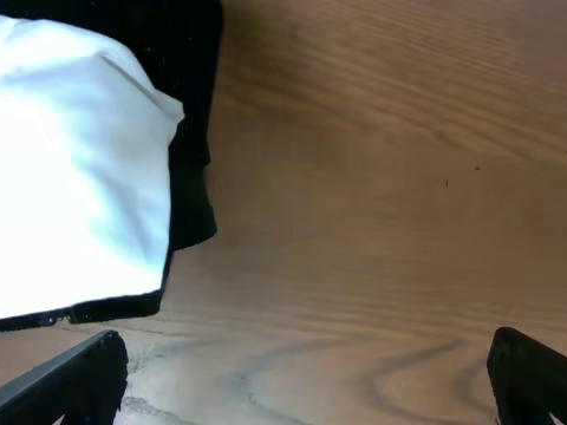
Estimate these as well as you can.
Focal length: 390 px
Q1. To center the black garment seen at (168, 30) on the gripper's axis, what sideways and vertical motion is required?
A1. Left: 3.6 inches, up: 2.8 inches.

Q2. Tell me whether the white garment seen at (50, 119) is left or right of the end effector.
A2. Left.

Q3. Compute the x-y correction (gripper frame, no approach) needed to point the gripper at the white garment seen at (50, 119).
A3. Left: 4.6 inches, up: 1.3 inches.

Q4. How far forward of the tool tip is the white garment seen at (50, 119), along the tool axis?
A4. 4.3 inches.

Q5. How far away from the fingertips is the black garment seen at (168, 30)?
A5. 10.0 inches.

